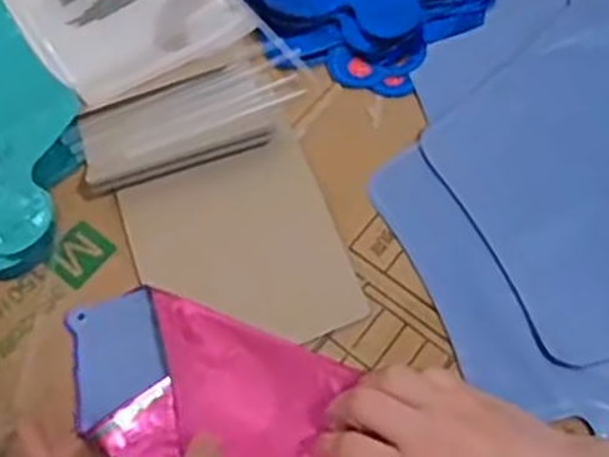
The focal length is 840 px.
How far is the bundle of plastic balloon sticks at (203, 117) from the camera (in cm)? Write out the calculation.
Endpoints: (84, 158), (301, 86)
Real span ≈ 13.9 cm
Apparent span = √((301 - 84)² + (158 - 86)²) = 229 px
Distance from the camera = focal length · real span / apparent span = 840 · 13.9 / 229 = 51.0 cm
